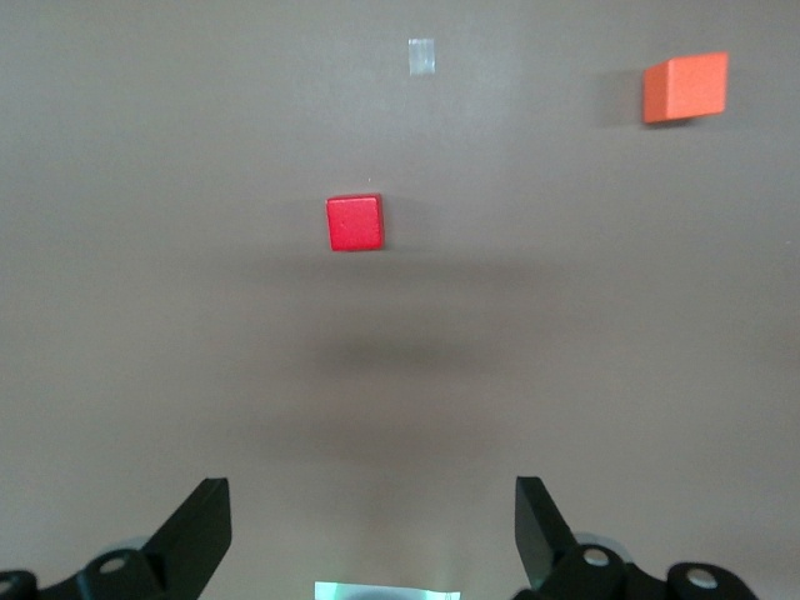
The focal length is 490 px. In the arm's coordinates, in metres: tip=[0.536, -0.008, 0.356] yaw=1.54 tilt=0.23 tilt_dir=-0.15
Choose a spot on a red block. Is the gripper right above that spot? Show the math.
Red block: at (354, 215)
Going straight down, the gripper lands at: (403, 255)
Offset right in the picture ≈ -0.044 m
Offset up in the picture ≈ 0.048 m
Picture right, in the arm's axes = (cos(yaw), sin(yaw)) = (cos(1.54), sin(1.54)) = (0.031, 1.000)
Picture up, in the arm's axes = (-sin(yaw), cos(yaw)) = (-1.000, 0.031)
Move = offset right × picture right + offset up × picture up = -0.044 × (0.031, 1.000) + 0.048 × (-1.000, 0.031) = (-0.049, -0.043) m
New position = tip + move = (0.536, -0.008) + (-0.049, -0.043) = (0.487, -0.051) m
Length of the move = √((-0.049)² + (-0.043)²) = 0.065 m
Lined up (within 0.02 m)? 0.065 ≥ 0.02, so no
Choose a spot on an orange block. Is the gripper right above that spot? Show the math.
Orange block: at (688, 86)
Going straight down, the gripper lands at: (403, 255)
Offset right in the picture ≈ 0.252 m
Offset up in the picture ≈ 0.156 m
Picture right, in the arm's axes = (cos(yaw), sin(yaw)) = (cos(1.54), sin(1.54)) = (0.031, 1.000)
Picture up, in the arm's axes = (-sin(yaw), cos(yaw)) = (-1.000, 0.031)
Move = offset right × picture right + offset up × picture up = 0.252 × (0.031, 1.000) + 0.156 × (-1.000, 0.031) = (-0.148, 0.257) m
New position = tip + move = (0.536, -0.008) + (-0.148, 0.257) = (0.388, 0.249) m
Length of the move = √((-0.148)² + 0.257²) = 0.297 m
Lined up (within 0.02 m)? 0.297 ≥ 0.02, so no
